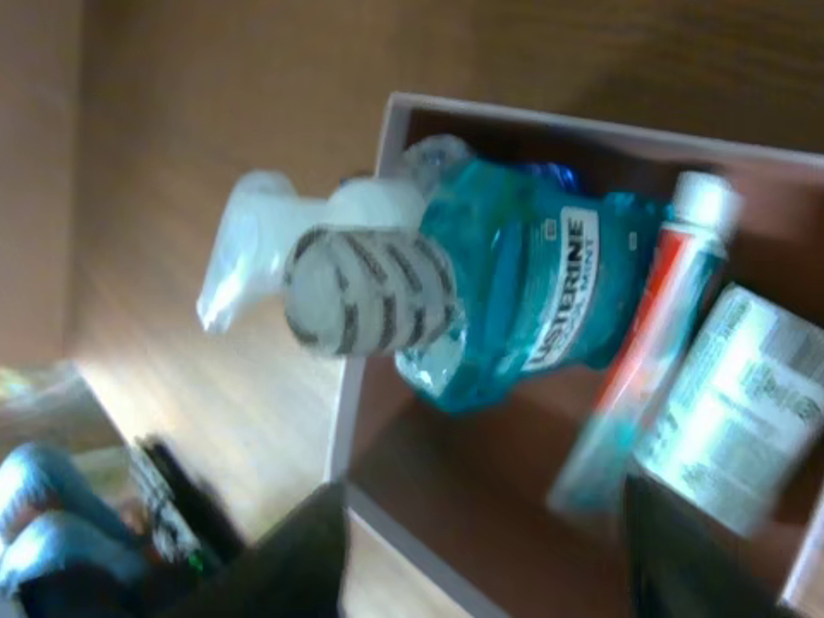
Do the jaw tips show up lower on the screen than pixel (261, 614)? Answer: No.
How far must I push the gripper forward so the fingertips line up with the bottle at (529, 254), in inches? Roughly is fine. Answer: The bottle at (529, 254): 4 inches.
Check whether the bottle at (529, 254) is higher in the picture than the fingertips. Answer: Yes.
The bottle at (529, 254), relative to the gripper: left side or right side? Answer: Right, judging by the image.
